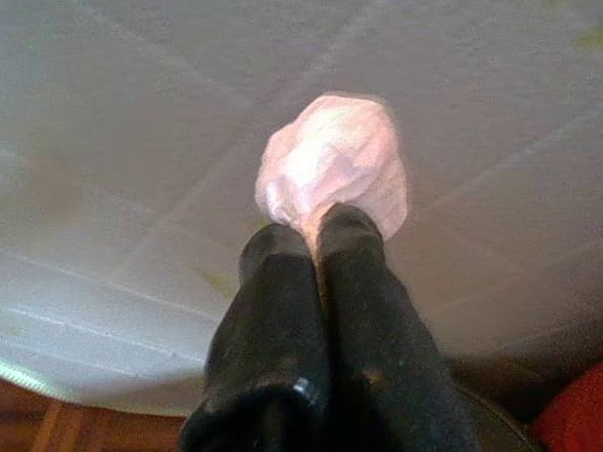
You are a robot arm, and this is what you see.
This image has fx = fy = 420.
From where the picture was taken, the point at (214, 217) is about 23 centimeters away.
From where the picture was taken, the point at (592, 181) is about 18 centimeters away.
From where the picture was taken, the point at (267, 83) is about 16 centimeters away.
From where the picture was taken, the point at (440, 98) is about 15 centimeters away.
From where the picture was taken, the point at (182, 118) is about 18 centimeters away.
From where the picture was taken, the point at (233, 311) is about 6 centimeters away.
